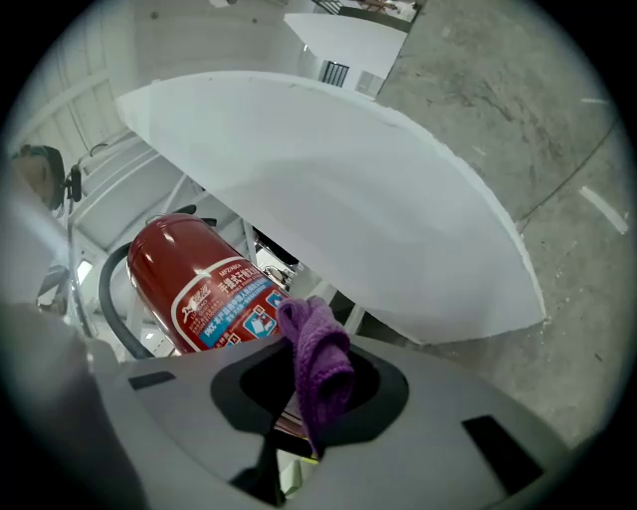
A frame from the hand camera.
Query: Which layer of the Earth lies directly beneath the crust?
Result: The mantle
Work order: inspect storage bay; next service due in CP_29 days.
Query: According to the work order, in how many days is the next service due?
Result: The next service is due in CP_29 days.
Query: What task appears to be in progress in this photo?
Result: A gripper is holding a purple cloth near a fire extinguisher, apparently to wipe something.
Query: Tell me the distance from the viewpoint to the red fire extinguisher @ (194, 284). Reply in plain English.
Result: The depth of the red fire extinguisher @ (194, 284) is 0.100 m.
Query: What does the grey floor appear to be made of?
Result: Concrete
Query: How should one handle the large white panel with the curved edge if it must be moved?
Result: It should be supported firmly on both sides, and its edges should be protected from knocks.
